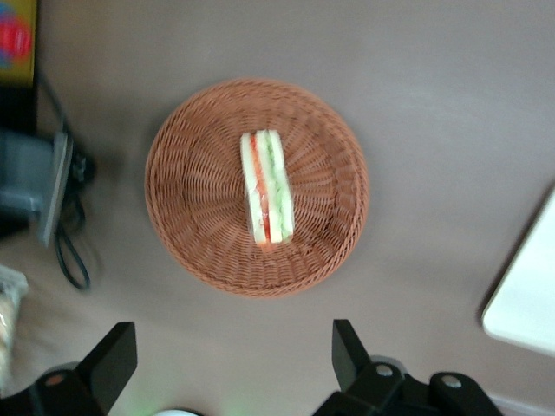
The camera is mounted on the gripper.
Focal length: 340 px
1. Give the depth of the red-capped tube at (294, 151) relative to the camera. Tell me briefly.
The camera can't see the red-capped tube from here.
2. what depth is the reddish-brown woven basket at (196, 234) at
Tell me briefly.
Measured from the camera, the reddish-brown woven basket at (196, 234) is 49.8cm away.
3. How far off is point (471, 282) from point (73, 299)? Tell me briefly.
The distance separating point (73, 299) and point (471, 282) is roughly 65.2cm.
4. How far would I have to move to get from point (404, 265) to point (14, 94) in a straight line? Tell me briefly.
The distance from point (404, 265) to point (14, 94) is 58.5cm.
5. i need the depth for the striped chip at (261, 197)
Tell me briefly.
I can't answer that: there isn't a striped chip in the photo.
